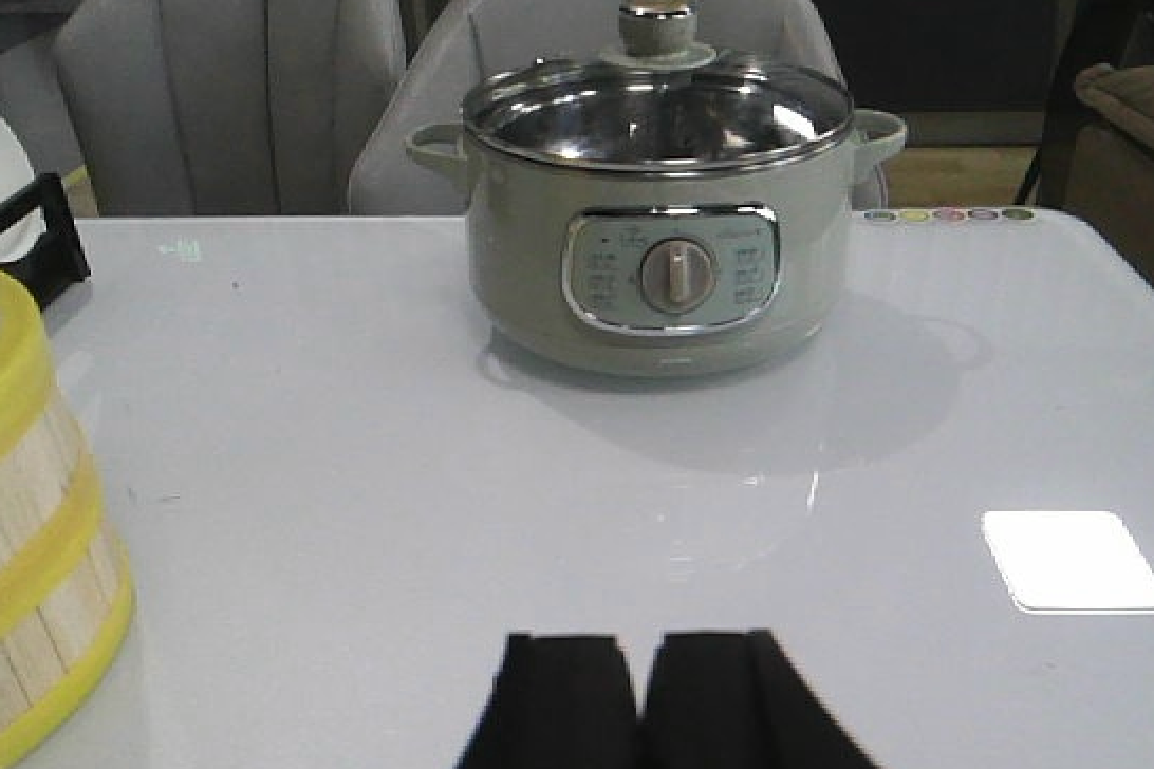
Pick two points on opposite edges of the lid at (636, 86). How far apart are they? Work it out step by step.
Actual span: about 22.7 cm
Edges: (478, 86), (842, 86)
Apparent span = 842 - 478 = 364 px
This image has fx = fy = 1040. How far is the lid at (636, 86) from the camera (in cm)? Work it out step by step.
Distance from the camera = focal length * actual span / apparent span = 1040 * 22.7 / 364 = 64.9 cm
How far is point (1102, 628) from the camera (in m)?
0.456
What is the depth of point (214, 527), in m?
0.521
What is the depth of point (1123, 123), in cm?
152.9
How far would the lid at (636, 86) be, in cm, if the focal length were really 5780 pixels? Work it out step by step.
Distance from the camera = focal length * actual span / apparent span = 5780 * 22.7 / 364 = 360.5 cm
